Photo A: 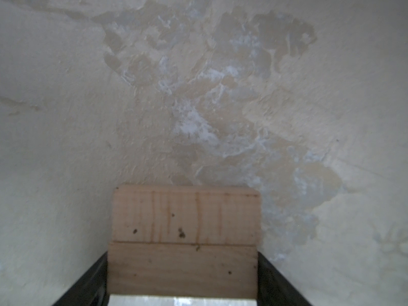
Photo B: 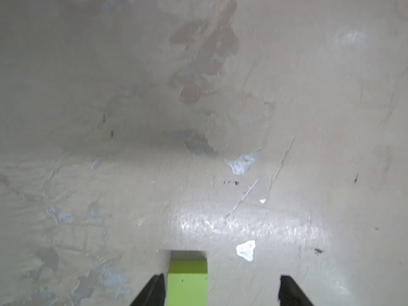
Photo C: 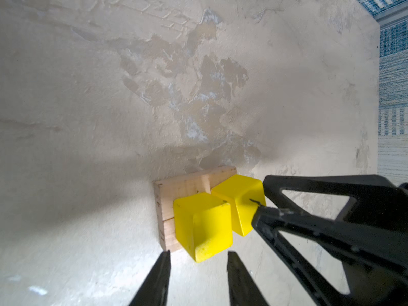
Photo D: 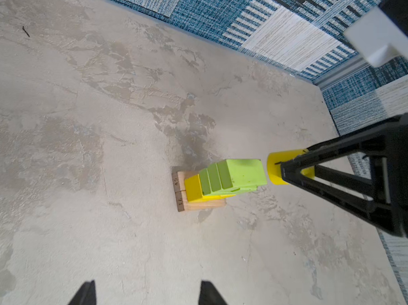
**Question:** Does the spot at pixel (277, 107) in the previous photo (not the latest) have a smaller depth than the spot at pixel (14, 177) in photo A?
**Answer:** No.

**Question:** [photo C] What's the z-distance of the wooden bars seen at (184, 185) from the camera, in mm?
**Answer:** Around 133 millimetres.

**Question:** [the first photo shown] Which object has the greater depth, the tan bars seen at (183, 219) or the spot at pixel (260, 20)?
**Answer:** The spot at pixel (260, 20).

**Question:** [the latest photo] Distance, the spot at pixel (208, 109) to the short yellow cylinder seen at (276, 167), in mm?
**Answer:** Around 210 millimetres.

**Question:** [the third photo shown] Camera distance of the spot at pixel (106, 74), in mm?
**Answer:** Around 114 millimetres.

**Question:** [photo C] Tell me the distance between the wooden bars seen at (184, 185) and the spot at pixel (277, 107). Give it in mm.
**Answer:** Around 157 millimetres.

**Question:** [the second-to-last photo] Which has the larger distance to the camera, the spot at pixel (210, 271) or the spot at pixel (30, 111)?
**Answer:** The spot at pixel (210, 271).

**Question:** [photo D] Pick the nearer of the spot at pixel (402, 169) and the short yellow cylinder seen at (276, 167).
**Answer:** The spot at pixel (402, 169).

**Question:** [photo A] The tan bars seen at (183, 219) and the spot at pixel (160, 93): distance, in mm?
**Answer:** Around 68 millimetres.

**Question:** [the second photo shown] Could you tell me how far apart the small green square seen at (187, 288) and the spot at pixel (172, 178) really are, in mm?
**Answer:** Around 80 millimetres.

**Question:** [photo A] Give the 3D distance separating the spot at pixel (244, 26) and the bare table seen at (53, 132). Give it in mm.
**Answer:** Around 131 millimetres.

